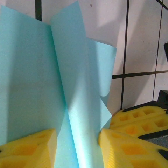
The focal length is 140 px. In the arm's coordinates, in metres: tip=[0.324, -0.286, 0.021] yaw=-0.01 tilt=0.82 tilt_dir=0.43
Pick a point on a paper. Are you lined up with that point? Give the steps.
Paper: at (35, 87)
Where the gripper would land if it went straight down: (78, 135)
Offset right in the image ≈ -0.022 m
Offset up in the image ≈ 0.033 m
Image right, in the arm's axes = (cos(yaw), sin(yaw)) = (cos(-0.01), sin(-0.01)) = (1.000, -0.010)
Image up, in the arm's axes = (-sin(yaw), cos(yaw)) = (0.010, 1.000)
Move = offset right · image right + offset up · image up = -0.022 · (1.000, -0.010) + 0.033 · (0.010, 1.000) = (-0.022, 0.033) m
Target = tip + move = (0.324, -0.286) + (-0.022, 0.033) = (0.302, -0.253) m
Distance to move = √((-0.022)² + 0.033²) = 0.040 m
Lined up (within 0.02 m)? 0.040 ≥ 0.02, so no
